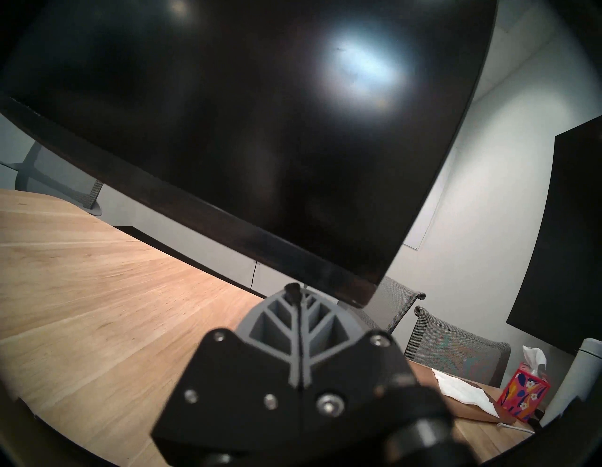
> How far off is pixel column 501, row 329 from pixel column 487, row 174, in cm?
130.0
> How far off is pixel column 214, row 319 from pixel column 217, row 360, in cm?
37.8
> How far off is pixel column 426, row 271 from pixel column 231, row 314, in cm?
211.7
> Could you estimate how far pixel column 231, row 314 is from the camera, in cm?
44.4
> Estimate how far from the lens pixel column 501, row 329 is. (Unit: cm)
103.2
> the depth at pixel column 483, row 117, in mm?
2038
